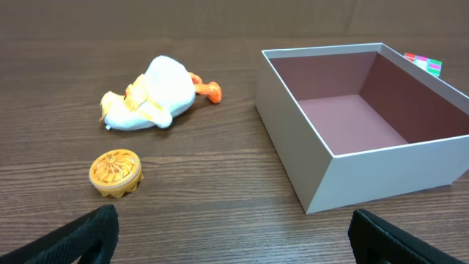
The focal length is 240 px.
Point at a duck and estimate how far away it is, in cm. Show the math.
Location: (158, 97)
Opposite edges: (145, 73), (169, 124)
Size in the image = sqrt((169 - 145)^2 + (124 - 73)^2) = 56 px
Real size ≈ 7.5 cm
Depth = focal length * real size / size in the image = 240 * 7.5 / 56 = 32.1 cm
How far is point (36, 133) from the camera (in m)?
0.320
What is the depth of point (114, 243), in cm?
9.4
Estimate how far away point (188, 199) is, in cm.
25.6
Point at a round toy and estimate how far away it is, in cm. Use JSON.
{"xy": [116, 175], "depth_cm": 24.4}
